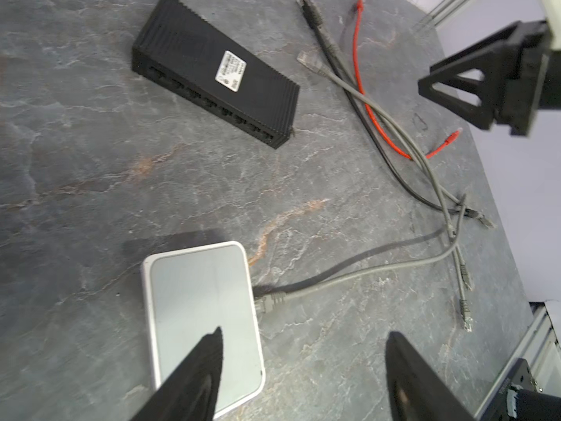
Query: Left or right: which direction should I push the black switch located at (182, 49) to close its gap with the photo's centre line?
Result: Right.
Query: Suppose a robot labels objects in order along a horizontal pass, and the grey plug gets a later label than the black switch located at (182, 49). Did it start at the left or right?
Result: Left.
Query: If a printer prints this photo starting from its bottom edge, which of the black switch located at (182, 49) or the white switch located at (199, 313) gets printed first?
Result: The white switch.
